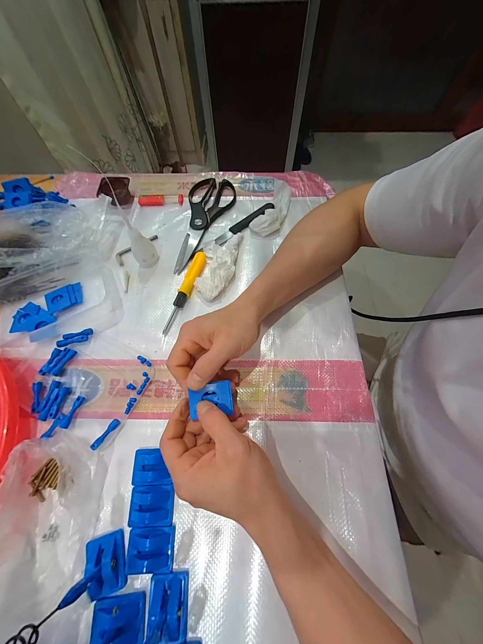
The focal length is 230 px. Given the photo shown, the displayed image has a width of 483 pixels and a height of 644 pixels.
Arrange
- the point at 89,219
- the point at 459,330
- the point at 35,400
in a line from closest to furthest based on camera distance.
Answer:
1. the point at 459,330
2. the point at 35,400
3. the point at 89,219

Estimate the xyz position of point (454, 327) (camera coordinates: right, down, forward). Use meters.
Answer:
(0.212, 0.006, 0.227)

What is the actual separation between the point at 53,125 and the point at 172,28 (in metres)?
0.838

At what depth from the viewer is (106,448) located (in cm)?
26.4

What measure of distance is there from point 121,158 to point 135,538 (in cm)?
144.8

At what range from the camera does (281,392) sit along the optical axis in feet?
0.927

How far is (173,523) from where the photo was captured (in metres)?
0.230

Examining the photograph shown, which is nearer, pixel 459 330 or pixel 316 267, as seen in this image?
pixel 459 330

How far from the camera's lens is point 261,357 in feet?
0.996

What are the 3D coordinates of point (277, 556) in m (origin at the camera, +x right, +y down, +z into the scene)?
(0.028, 0.181, 0.175)

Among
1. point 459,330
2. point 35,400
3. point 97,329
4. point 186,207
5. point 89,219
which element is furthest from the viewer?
point 186,207

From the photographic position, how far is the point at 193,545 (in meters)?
0.225

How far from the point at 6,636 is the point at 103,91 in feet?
5.161

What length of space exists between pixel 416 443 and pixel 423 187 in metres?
0.292

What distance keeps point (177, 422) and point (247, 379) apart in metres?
0.101

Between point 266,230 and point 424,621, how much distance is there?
142.2cm

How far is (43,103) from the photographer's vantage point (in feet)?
2.364

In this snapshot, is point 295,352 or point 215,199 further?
point 215,199

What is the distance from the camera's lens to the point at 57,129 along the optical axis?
787mm

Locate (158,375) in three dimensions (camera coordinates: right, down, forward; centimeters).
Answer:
(-10.8, 6.9, 29.6)

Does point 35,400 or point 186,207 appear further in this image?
point 186,207

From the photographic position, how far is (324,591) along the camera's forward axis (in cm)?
16.7

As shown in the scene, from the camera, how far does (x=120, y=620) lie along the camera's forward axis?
7.64 inches
